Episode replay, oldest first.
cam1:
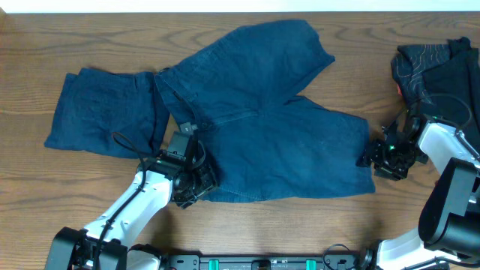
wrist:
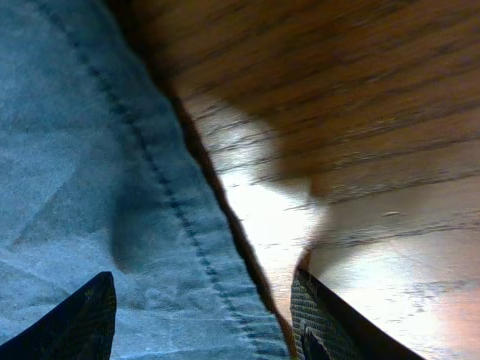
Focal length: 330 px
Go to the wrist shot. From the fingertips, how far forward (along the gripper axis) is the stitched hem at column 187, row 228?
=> 1.0 centimeters more.
